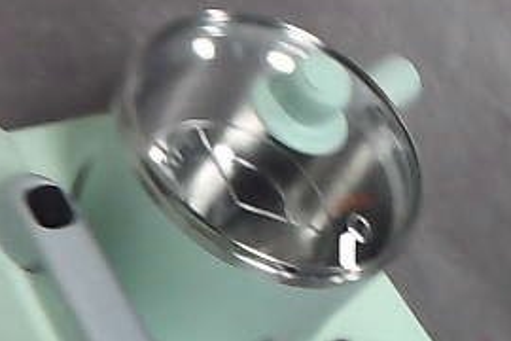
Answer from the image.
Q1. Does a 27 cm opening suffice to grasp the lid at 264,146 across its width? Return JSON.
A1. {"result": true}

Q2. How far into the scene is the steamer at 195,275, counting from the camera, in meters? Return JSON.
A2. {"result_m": 0.371}

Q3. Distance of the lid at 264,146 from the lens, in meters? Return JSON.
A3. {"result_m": 0.396}

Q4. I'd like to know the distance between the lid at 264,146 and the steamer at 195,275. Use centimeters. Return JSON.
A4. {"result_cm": 6.8}

